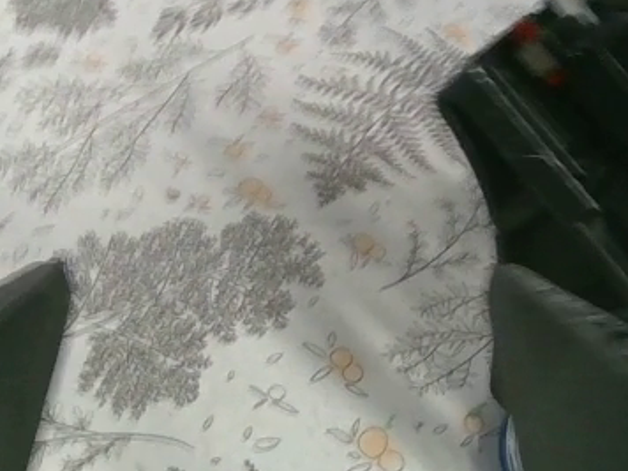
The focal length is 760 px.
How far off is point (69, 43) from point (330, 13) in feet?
0.507

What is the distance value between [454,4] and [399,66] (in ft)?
0.256

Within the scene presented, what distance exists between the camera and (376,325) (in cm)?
33.0

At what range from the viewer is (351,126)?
399mm

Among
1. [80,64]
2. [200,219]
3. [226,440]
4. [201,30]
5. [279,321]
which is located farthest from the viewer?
[201,30]

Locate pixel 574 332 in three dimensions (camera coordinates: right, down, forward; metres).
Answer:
(0.037, 0.014, 0.110)

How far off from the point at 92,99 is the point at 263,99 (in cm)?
8.8

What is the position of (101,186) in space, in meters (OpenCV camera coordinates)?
(-0.099, -0.023, 0.350)

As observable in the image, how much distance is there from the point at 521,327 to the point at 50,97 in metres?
0.308

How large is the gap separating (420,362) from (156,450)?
11.3 cm

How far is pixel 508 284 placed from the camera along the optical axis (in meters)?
0.140

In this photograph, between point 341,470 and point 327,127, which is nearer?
point 341,470

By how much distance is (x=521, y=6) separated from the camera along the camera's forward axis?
48.8 centimetres

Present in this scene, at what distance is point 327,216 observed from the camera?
1.185 feet

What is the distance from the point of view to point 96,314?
0.311 meters

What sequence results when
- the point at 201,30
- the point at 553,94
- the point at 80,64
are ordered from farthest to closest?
the point at 201,30, the point at 80,64, the point at 553,94

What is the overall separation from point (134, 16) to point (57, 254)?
166 mm

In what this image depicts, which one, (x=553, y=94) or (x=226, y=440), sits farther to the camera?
(x=226, y=440)

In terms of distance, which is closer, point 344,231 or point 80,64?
point 344,231

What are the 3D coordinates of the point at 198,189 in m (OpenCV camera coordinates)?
(-0.055, -0.022, 0.357)

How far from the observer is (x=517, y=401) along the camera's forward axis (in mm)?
136

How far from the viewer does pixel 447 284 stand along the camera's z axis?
0.348m

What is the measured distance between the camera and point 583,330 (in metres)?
0.109
